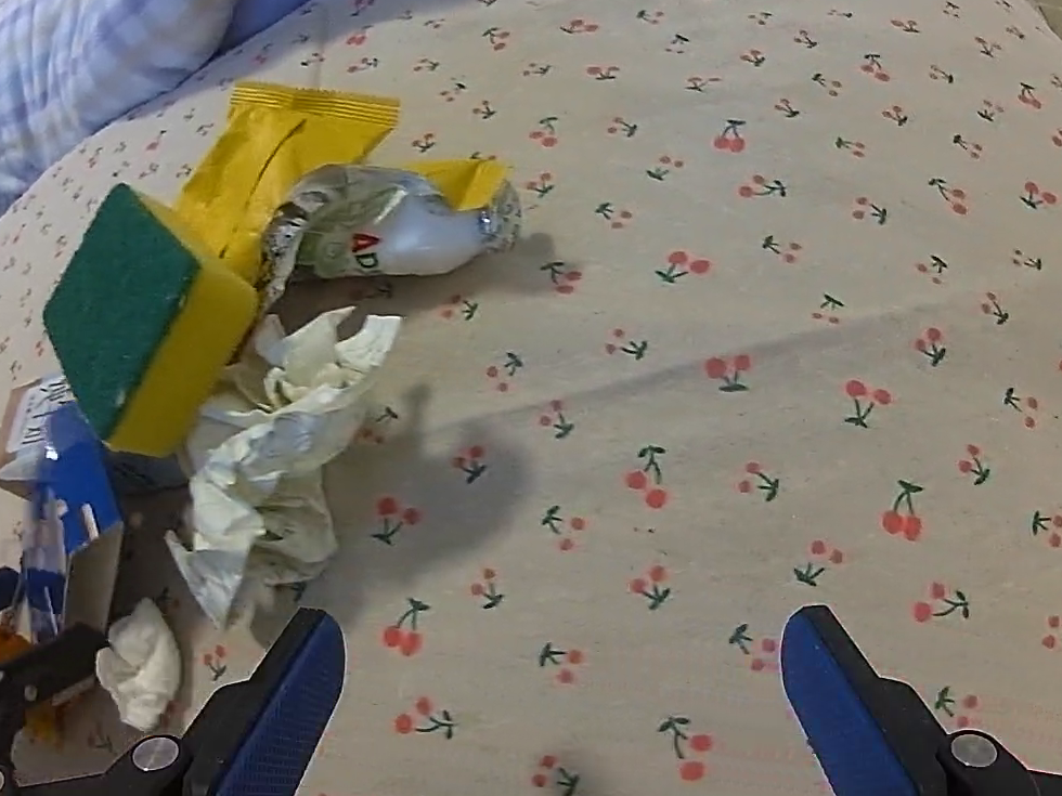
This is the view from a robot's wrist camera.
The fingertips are 5.8 centimetres off the bed.
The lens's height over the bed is 18.9 centimetres.
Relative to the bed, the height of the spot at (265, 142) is 6.3 centimetres.
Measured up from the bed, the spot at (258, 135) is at 6.3 centimetres.
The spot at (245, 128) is 6.4 centimetres above the bed.
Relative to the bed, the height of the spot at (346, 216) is 3.5 centimetres.
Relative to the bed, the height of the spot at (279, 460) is 5.3 centimetres.
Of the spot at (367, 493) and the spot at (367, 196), the spot at (367, 196) is higher.
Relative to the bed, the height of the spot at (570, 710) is 0.0 centimetres.
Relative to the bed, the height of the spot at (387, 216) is 3.1 centimetres.
